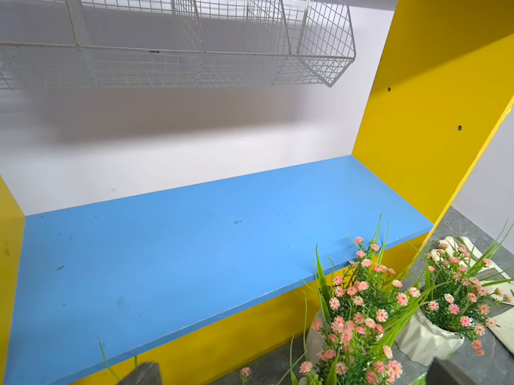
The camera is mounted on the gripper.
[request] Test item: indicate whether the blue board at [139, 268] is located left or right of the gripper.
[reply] Left.
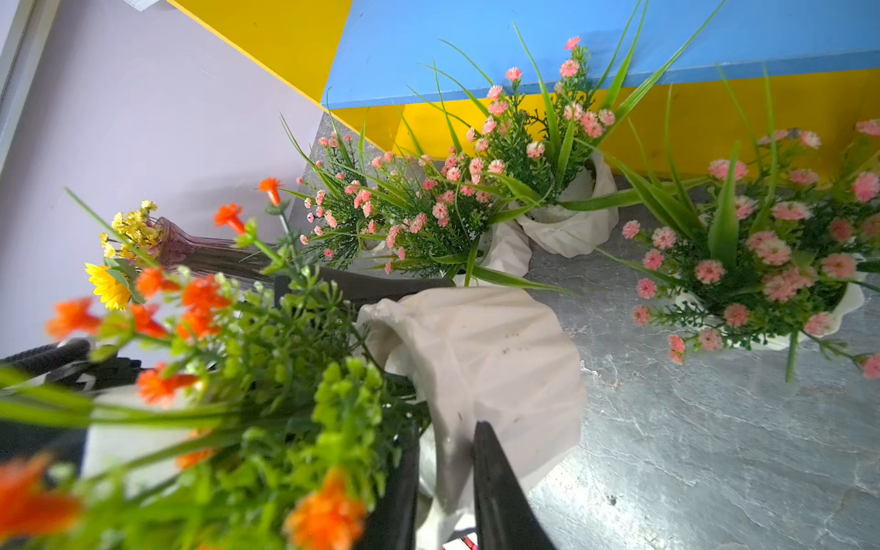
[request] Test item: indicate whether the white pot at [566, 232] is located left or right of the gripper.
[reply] Right.
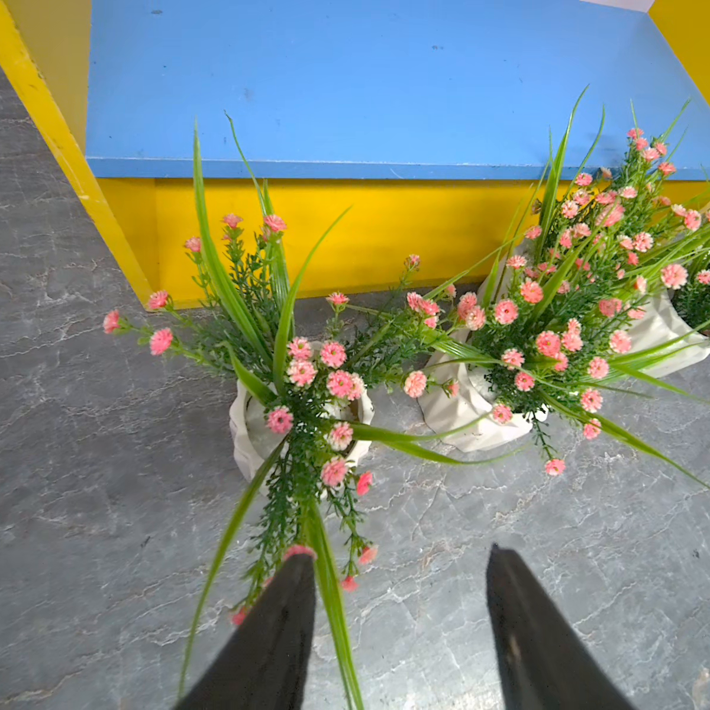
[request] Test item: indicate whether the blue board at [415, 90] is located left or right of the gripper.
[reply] Right.
